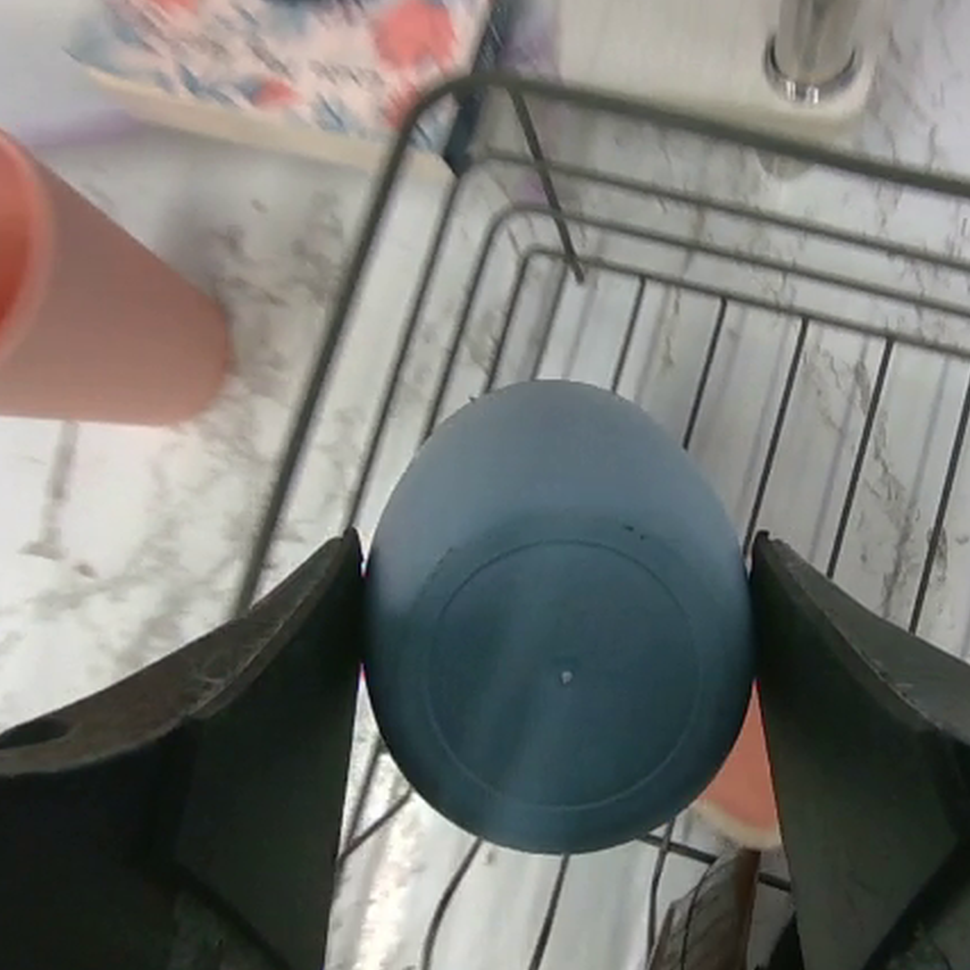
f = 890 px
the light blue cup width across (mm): 53
